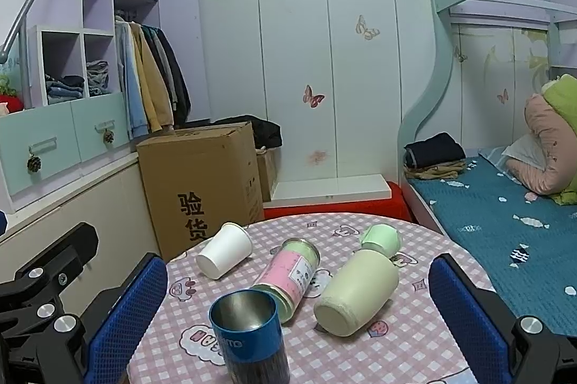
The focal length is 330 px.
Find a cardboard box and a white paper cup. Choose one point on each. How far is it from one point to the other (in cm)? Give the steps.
Cardboard box: pixel (268, 158), depth ≈ 170.8 cm
White paper cup: pixel (229, 247), depth ≈ 52.9 cm
Gap across the image ≈ 17.4 cm
Depth gap = 170.8 - 52.9 = 117.9 cm
Straight-line distance = √(gap across the image² + depth gap²) = √(17.4² + 117.9²) = 119.2 cm
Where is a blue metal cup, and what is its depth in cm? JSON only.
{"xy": [244, 319], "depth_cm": 27.7}
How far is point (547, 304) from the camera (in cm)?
61.1
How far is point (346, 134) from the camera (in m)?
1.884
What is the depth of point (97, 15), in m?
1.218
